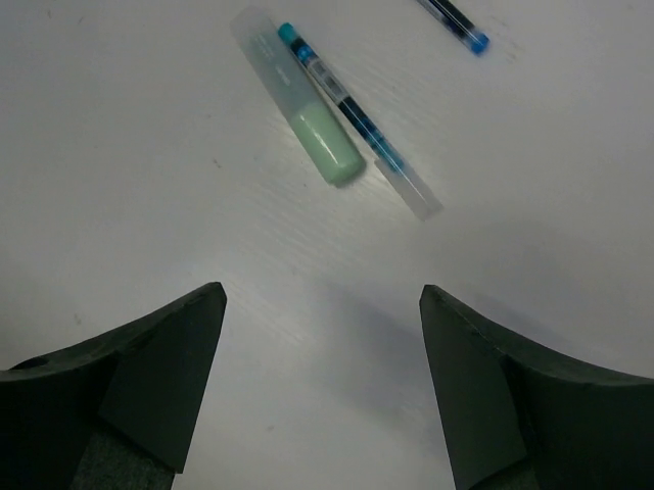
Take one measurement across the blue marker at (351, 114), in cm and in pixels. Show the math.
Real size ≈ 14.2 cm
Edges: (281, 28), (432, 214)
Size in pixels = √((432 - 281)² + (214 - 28)²) = 240 px
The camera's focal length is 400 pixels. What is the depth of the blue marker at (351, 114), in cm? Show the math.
Depth = focal length · real size / size in pixels = 400 · 14.2 / 240 = 23.7 cm
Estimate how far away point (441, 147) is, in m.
0.227
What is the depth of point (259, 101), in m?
0.250
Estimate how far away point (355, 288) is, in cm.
24.3
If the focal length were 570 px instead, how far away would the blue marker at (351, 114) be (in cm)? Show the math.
Depth = focal length · real size / size in pixels = 570 · 14.2 / 240 = 33.7 cm
